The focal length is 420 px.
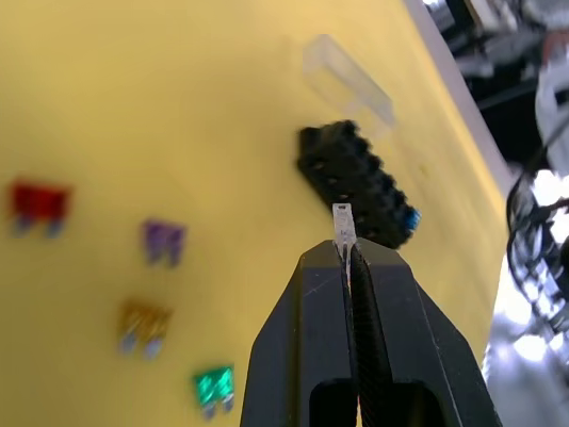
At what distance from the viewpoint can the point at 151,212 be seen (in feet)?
0.577

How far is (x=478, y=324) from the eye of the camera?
1.254 feet

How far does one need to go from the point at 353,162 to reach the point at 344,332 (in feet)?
0.683

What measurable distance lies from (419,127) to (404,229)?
0.212 metres

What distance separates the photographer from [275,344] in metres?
0.066

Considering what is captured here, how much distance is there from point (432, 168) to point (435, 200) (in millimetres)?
42

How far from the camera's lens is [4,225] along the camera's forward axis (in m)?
0.136

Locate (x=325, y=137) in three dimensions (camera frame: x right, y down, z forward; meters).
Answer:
(0.026, -0.048, 0.266)

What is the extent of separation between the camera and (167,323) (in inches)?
6.39

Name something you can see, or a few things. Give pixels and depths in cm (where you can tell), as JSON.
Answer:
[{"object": "tiny clear-grey fuse", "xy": [342, 225]}, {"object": "clear cover", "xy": [347, 79]}, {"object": "black fuse box", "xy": [358, 182], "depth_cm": 26.6}]

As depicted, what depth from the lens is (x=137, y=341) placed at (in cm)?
15.2

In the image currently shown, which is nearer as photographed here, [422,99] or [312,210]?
[312,210]

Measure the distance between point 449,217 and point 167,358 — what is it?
1.116 ft

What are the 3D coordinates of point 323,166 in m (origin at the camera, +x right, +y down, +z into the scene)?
(0.025, -0.030, 0.264)

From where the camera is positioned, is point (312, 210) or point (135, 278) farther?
point (312, 210)

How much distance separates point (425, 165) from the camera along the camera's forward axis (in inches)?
16.65

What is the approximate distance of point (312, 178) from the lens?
267 millimetres
